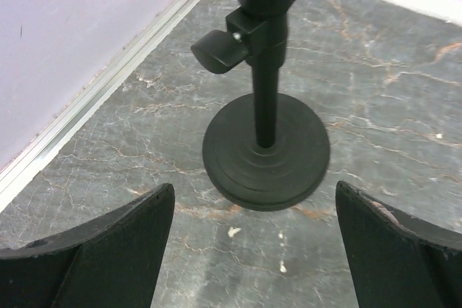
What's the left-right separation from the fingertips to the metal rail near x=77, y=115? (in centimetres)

17.7cm to the left.

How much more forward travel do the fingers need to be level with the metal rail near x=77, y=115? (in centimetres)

Roughly 12.5cm.

